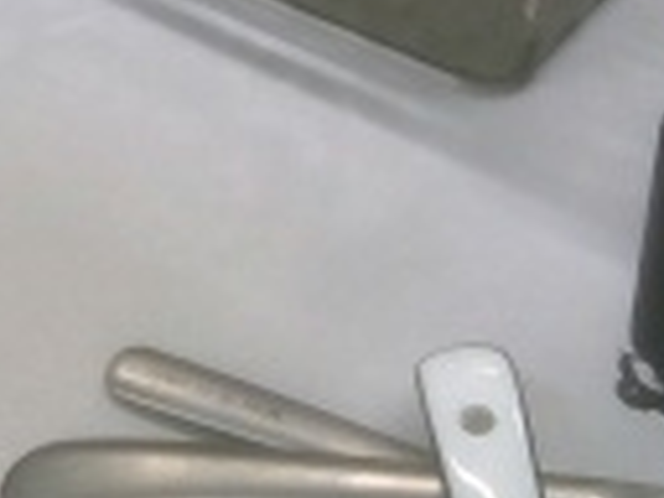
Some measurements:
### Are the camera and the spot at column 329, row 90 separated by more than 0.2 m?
yes

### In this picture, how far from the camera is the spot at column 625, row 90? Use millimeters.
282 mm

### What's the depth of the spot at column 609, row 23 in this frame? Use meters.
0.299 m

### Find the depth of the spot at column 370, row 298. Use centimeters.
24.3 cm

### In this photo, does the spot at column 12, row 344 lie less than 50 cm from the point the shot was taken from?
yes

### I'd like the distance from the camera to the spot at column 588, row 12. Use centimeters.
29.5 cm

